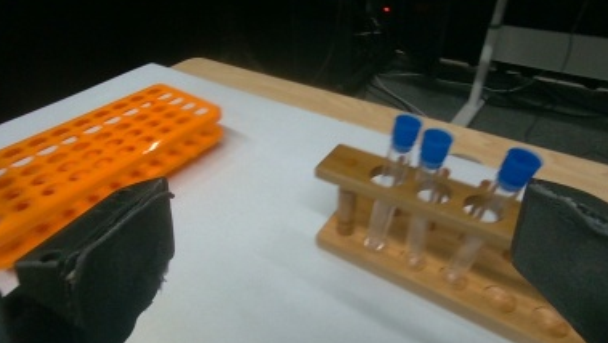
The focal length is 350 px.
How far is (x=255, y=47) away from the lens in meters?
1.609

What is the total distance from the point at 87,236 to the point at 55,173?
0.306 m

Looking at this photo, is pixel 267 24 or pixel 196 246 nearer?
pixel 196 246

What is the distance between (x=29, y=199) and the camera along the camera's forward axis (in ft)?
0.928

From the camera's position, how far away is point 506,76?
74.61 inches

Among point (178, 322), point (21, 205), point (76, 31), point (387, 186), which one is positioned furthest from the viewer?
point (76, 31)

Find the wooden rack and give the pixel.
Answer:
[414, 220]

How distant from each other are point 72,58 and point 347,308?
1262 mm

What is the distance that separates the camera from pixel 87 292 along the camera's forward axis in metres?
0.058

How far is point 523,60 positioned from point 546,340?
157.9 cm

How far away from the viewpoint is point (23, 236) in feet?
0.904

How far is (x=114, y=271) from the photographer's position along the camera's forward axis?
0.065 metres

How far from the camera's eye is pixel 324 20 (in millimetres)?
1477

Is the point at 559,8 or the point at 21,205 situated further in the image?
the point at 559,8

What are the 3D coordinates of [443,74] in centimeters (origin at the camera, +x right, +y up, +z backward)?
(80.8, 56.2, -200.5)

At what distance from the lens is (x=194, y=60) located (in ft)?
2.256

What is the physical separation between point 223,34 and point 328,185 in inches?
57.29

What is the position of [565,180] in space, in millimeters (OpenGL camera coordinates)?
(280, -9, -369)
